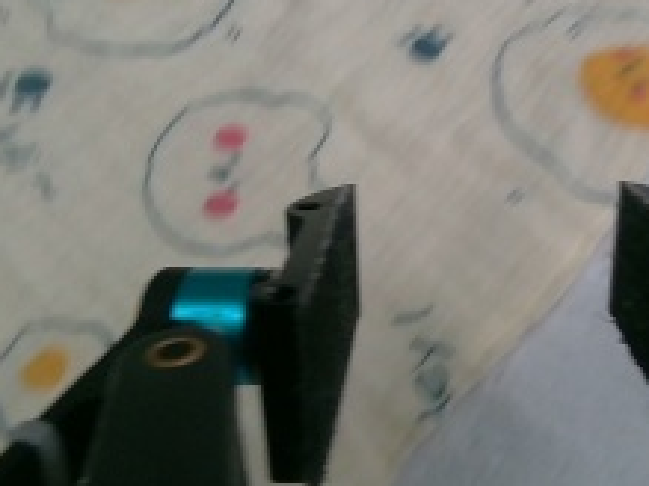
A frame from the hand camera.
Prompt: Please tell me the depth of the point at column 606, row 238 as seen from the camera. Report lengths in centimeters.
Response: 15.7 cm

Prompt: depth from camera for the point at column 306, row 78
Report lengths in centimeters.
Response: 19.5 cm

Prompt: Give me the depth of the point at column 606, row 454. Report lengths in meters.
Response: 0.132 m

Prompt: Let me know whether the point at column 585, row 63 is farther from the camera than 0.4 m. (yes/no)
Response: no

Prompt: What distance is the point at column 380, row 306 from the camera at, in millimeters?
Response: 155 mm

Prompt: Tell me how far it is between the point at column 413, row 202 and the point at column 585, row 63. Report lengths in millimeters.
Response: 75 mm

